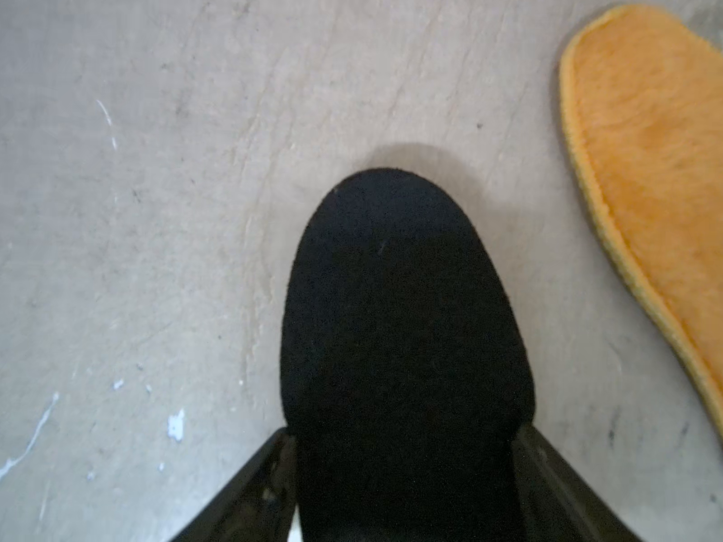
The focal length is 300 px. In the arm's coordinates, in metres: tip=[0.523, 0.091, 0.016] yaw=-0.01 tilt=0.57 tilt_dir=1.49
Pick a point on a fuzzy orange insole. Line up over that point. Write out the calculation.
Fuzzy orange insole: at (707, 187)
Spot straight below the gripper: (404, 444)
Error right in the picture ≈ 0.097 m
Error up in the picture ≈ 0.076 m
Picture right, in the arm's axes = (cos(yaw), sin(yaw)) = (cos(-0.01), sin(-0.01)) = (1.000, -0.010)
Picture up, in the arm's axes = (-sin(yaw), cos(yaw)) = (0.010, 1.000)
Move = error right * picture right + error up * picture up = 0.097 * (1.000, -0.010) + 0.076 * (0.010, 1.000) = (0.098, 0.075) m
New position = tip + move = (0.523, 0.091) + (0.098, 0.075) = (0.621, 0.166) m
Distance to move = sqrt(0.098^2 + 0.075^2) = 0.123 m
Lined up before the move (within 0.02 m)? 0.123 >= 0.02, so no
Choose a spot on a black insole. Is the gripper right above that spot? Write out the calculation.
Black insole: at (409, 386)
Spot straight below the gripper: (404, 444)
Error right in the picture ≈ 0.002 m
Error up in the picture ≈ 0.018 m
Picture right, in the arm's axes = (cos(yaw), sin(yaw)) = (cos(-0.01), sin(-0.01)) = (1.000, -0.010)
Picture up, in the arm's axes = (-sin(yaw), cos(yaw)) = (0.010, 1.000)
Move = error right * picture right + error up * picture up = 0.002 * (1.000, -0.010) + 0.018 * (0.010, 1.000) = (0.002, 0.018) m
New position = tip + move = (0.523, 0.091) + (0.002, 0.018) = (0.525, 0.109) m
Distance to move = sqrt(0.002^2 + 0.018^2) = 0.018 m
Lined up (within 0.02 m)? 0.018 < 0.02, so yes
